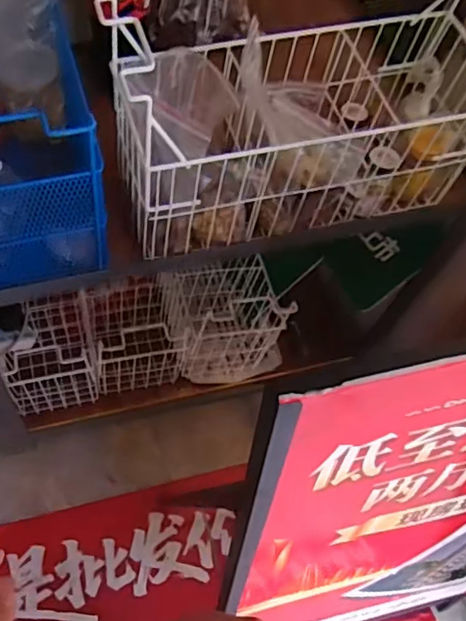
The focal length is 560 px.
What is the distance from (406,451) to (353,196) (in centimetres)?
45.3

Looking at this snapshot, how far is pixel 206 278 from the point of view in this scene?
52.19 inches

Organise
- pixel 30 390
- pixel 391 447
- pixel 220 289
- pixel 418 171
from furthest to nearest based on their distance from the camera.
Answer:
pixel 220 289, pixel 30 390, pixel 418 171, pixel 391 447

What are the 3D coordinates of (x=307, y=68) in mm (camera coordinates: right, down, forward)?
(99, -348, 932)

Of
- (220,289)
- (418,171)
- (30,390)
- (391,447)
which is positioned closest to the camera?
(391,447)

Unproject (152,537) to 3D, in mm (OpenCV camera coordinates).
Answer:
(-185, 521, 1213)

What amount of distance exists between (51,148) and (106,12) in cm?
27.2

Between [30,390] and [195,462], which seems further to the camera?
[195,462]

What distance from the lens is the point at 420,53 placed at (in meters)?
0.974

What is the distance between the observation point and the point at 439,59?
954mm

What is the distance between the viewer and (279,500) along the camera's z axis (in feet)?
4.573

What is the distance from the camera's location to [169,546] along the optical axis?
121.7 cm

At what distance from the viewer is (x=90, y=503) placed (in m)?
1.213

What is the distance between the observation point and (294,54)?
90.6cm

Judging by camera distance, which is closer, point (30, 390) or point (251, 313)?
point (30, 390)

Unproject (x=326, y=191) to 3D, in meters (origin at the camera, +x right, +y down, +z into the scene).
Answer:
(0.125, -0.162, 0.881)

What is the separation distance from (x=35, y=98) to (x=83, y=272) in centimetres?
29.8

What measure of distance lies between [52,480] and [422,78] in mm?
1025

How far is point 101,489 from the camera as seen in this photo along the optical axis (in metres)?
1.238

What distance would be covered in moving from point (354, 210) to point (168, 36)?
1.484 ft

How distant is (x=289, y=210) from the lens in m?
0.889

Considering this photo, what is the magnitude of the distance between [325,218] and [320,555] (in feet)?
2.881
